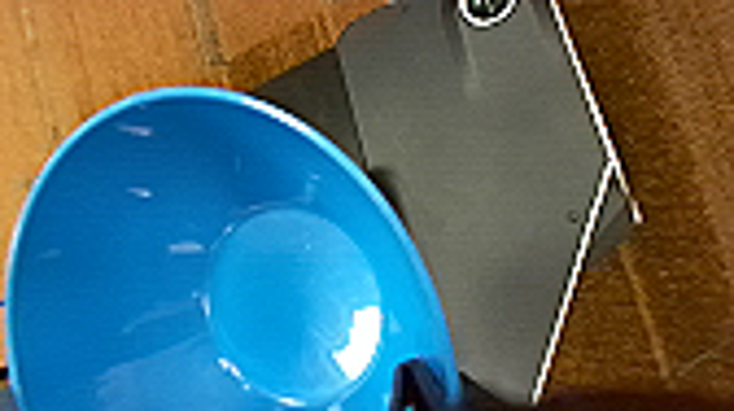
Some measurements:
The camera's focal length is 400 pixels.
I'm trying to figure out how much farther back the surface at (469,177) is than the surface at (382,321). Any idea? A rough figure will do. Answer in a sentence.
The range offset of the surface at (469,177) beyond the surface at (382,321) is 0.25m.
Okay, the surface at (412,155) versus the bright blue bowl at (207,264): which one's closer to the camera? Answer in a sentence.
For the surface at (412,155) versus the bright blue bowl at (207,264), closer to the camera is the bright blue bowl at (207,264).
The surface at (76,59) and the bright blue bowl at (207,264): distance? A rough figure will do. Answer in a sentence.
Measured point to point, the surface at (76,59) and the bright blue bowl at (207,264) are 1.13m apart.
What's the depth to the surface at (395,181)? A rough figure will do. Answer in a sentence.
The surface at (395,181) appears at a camera distance of 0.44m.
I'd like the distance from the camera to the surface at (225,360). A rough figure will do. Answer in a sentence.
The estimated depth of the surface at (225,360) from the camera is 0.18m.
Depth to the surface at (76,59), please. A rough figure will do. Answer in a sentence.
From where the picture was taken, the surface at (76,59) is about 1.00m away.
